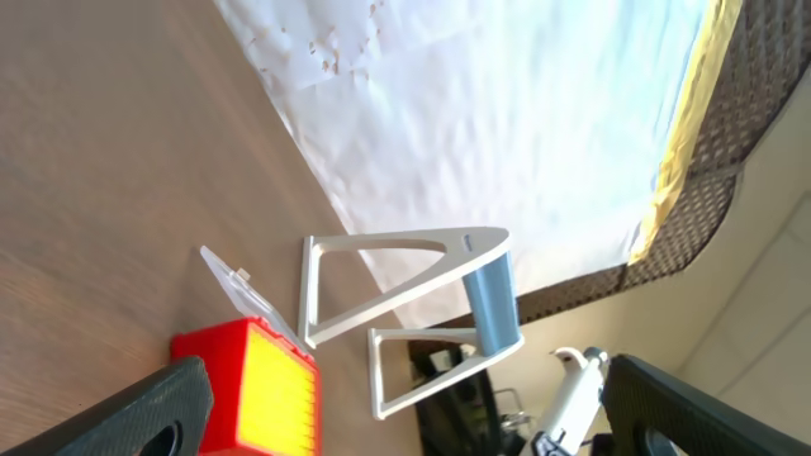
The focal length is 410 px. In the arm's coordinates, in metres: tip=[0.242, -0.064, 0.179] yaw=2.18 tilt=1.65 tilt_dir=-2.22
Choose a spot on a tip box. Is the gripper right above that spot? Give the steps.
Tip box: pixel (254, 393)
Going straight down, the gripper lands: left of the picture
Error right in the picture ≈ 0.066 m
Error up in the picture ≈ 0.153 m
Picture right, in the arm's axes = (cos(yaw), sin(yaw)) = (cos(2.18), sin(2.18)) = (-0.572, 0.820)
Picture up, in the arm's axes = (-sin(yaw), cos(yaw)) = (-0.820, -0.572)
Move = error right × picture right + error up × picture up = 0.066 × (-0.572, 0.820) + 0.153 × (-0.820, -0.572) = (-0.163, -0.033) m
Target = tip + move = (0.242, -0.064) + (-0.163, -0.033) = (0.079, -0.097) m
Length of the move = √((-0.163)² + (-0.033)²) = 0.166 m
Lined up (within 0.02 m)? 0.166 ≥ 0.02, so no
